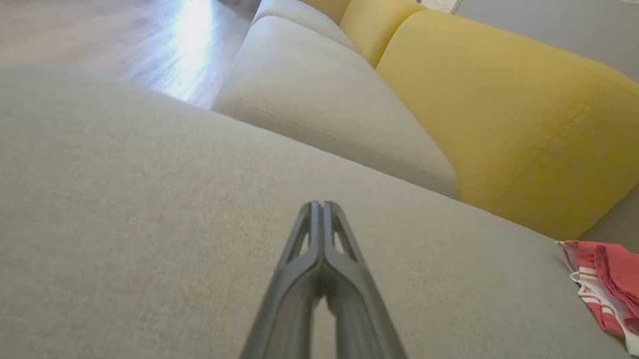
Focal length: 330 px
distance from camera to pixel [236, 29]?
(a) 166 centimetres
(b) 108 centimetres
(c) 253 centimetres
(c) 253 centimetres

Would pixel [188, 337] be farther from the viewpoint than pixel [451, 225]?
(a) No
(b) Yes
(a) No

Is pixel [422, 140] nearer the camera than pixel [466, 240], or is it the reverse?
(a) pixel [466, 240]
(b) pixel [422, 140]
(a) pixel [466, 240]

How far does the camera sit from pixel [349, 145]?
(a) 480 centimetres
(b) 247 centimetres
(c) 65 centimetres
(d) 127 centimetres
(c) 65 centimetres

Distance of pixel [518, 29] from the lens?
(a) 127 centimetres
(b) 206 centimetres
(a) 127 centimetres

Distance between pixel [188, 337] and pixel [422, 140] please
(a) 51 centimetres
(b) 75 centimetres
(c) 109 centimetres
(b) 75 centimetres

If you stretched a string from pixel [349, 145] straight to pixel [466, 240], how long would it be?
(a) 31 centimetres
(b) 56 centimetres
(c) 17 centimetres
(a) 31 centimetres

